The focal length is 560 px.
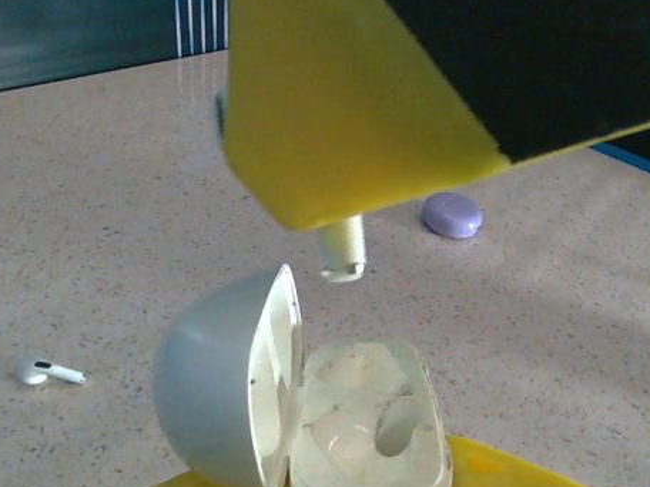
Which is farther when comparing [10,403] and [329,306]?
[329,306]

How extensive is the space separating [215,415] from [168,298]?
0.306 metres

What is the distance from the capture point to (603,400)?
0.323 metres

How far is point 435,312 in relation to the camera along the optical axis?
37.3cm

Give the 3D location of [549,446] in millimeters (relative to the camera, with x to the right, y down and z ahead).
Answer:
(124, 112, 292)

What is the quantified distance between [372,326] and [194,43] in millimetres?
504

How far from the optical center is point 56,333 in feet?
1.055

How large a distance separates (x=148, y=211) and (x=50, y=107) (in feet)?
0.667

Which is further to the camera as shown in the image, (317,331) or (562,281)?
(562,281)

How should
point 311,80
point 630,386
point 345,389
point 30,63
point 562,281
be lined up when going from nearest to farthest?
point 311,80, point 345,389, point 630,386, point 562,281, point 30,63

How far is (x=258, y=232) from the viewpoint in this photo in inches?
16.67

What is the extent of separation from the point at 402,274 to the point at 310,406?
0.331 meters

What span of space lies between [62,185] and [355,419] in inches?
16.89

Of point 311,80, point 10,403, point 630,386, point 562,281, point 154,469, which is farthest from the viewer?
point 562,281

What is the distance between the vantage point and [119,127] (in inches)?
21.02

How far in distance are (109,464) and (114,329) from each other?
0.293 ft

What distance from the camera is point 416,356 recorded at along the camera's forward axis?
0.090m

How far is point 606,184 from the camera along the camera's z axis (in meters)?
0.567

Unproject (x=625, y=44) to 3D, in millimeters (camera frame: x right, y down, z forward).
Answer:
(22, -15, 40)

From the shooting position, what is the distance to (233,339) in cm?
6.7

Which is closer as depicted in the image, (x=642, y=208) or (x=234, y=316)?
(x=234, y=316)

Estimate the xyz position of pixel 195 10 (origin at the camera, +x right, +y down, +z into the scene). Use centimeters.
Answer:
(-15.5, -28.1, 69.2)

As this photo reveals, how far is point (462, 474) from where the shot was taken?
0.230 feet
